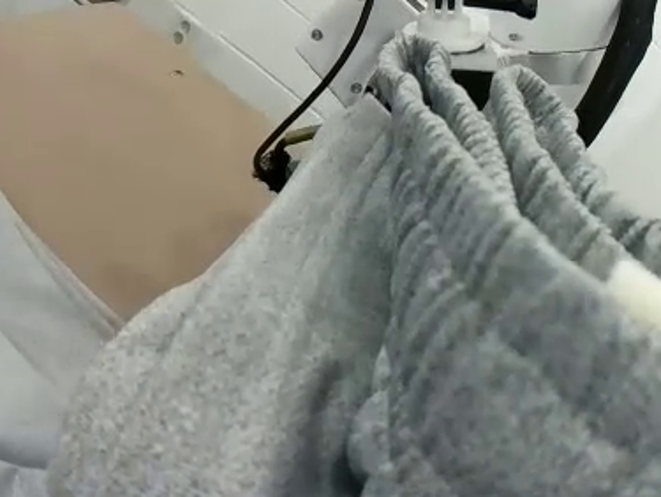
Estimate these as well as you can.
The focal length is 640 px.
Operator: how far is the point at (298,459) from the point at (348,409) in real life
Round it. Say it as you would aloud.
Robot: One centimetre.
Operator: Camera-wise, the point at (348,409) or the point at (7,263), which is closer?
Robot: The point at (348,409).
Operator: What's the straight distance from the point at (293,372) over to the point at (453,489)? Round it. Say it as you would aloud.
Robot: Three centimetres.
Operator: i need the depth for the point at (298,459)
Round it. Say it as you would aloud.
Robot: Nine centimetres.
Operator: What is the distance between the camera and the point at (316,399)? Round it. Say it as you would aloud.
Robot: Nine centimetres.
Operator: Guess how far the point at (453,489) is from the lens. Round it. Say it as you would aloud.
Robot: Eight centimetres.
